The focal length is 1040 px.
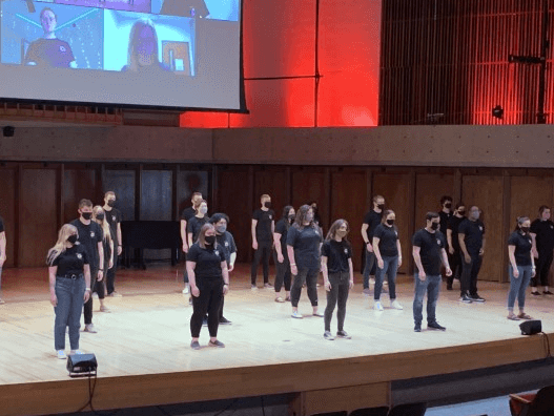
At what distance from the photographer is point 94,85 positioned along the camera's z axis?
52.6 feet

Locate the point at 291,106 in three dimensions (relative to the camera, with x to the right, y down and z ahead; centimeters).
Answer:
(29, -211, 2186)

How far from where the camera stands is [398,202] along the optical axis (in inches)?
808

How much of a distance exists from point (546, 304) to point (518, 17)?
6.28 meters

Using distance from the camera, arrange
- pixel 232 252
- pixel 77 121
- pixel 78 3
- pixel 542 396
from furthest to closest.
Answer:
pixel 77 121
pixel 78 3
pixel 232 252
pixel 542 396

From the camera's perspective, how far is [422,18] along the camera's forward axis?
20708 millimetres

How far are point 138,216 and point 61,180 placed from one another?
6.14 feet

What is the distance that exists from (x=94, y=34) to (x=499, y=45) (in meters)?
8.07

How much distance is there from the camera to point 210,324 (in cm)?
1143

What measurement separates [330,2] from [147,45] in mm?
6131

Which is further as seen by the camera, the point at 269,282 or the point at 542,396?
the point at 269,282

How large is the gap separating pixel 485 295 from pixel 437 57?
5574 millimetres

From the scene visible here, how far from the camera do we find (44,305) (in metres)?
14.7

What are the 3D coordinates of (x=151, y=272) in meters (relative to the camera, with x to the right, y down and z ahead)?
(-2.35, 1.21, 19.42)

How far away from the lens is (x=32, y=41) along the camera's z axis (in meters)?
15.4

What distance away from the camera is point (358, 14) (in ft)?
69.9

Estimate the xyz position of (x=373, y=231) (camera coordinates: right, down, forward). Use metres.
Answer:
(1.23, 0.31, 13.46)

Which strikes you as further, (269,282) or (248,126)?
(248,126)

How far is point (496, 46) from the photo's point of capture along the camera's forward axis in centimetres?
2002

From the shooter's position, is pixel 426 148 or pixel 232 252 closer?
pixel 232 252

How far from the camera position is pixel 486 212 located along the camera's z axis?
64.9ft

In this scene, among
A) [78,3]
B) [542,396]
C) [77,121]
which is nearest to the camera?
[542,396]

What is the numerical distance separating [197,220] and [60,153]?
265 inches
